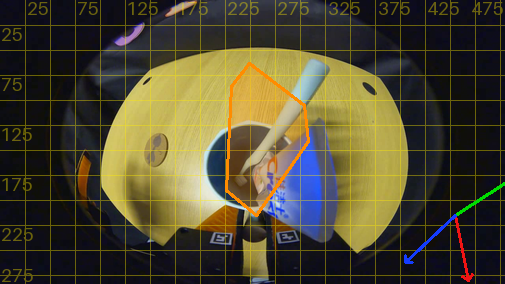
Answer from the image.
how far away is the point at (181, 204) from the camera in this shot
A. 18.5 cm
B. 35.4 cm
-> A. 18.5 cm
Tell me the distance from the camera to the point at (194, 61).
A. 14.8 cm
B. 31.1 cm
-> B. 31.1 cm
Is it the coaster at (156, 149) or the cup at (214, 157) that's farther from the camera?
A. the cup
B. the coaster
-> B. the coaster
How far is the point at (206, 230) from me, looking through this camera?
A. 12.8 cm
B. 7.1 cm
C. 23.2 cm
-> B. 7.1 cm
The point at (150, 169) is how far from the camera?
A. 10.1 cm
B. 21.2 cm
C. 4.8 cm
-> B. 21.2 cm
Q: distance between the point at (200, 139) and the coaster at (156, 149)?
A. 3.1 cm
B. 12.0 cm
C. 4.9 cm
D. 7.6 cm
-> B. 12.0 cm
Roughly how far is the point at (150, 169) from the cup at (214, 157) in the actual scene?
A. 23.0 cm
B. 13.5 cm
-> A. 23.0 cm
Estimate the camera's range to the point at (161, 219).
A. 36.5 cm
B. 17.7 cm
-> B. 17.7 cm
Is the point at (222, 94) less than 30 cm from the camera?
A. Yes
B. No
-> A. Yes
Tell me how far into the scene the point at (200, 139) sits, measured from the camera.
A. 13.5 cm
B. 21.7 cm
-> B. 21.7 cm
